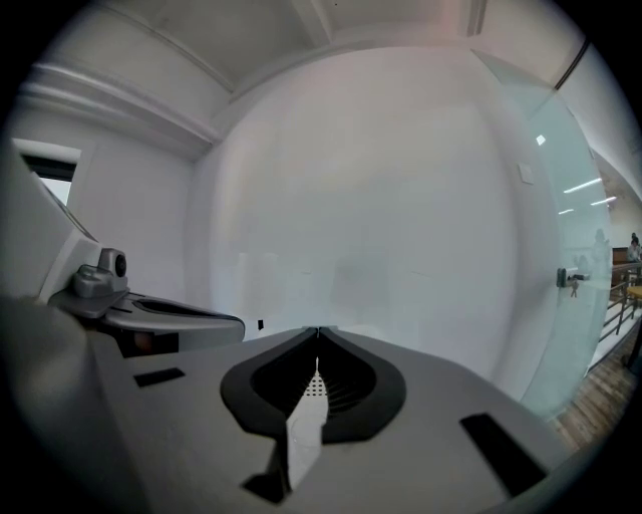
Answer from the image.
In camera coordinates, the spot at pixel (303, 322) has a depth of 26.2 inches.
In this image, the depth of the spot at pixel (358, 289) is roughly 23.0 inches.
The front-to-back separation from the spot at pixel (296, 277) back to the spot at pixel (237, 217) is 5.9 inches.
